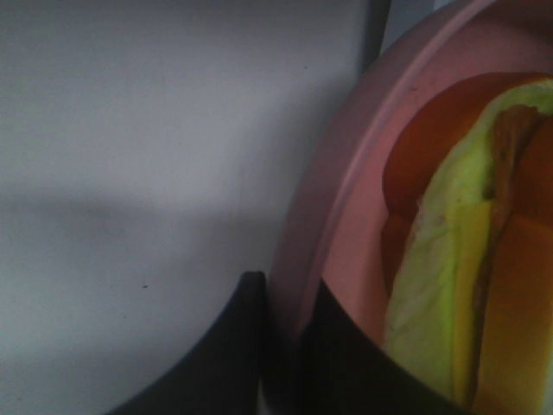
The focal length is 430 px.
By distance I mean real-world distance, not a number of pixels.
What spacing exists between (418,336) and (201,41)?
14.2 centimetres

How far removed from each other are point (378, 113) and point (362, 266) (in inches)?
2.39

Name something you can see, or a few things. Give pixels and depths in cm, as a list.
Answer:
- round pink plate [346, 173]: 8.7 cm
- sandwich [458, 286]: 12.4 cm

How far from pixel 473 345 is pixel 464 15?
92 mm

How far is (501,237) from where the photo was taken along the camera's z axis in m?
0.12

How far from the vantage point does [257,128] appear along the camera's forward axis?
7.93 inches

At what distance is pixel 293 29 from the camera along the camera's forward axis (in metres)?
0.20

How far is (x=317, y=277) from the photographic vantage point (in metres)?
0.09

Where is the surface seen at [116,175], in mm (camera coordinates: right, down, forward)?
(-65, -6, 175)

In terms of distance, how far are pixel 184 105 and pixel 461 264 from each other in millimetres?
124

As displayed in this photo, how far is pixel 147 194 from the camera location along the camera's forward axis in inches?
7.14

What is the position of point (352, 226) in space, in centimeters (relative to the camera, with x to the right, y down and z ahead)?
(2.3, 1.1, 13.1)

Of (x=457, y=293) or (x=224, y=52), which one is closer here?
(x=457, y=293)

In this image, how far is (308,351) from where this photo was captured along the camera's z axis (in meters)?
0.09

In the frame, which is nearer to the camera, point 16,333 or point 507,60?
point 507,60

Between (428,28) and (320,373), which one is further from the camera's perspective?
(428,28)

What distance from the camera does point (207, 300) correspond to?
20.1 cm

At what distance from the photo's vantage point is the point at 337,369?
0.234ft
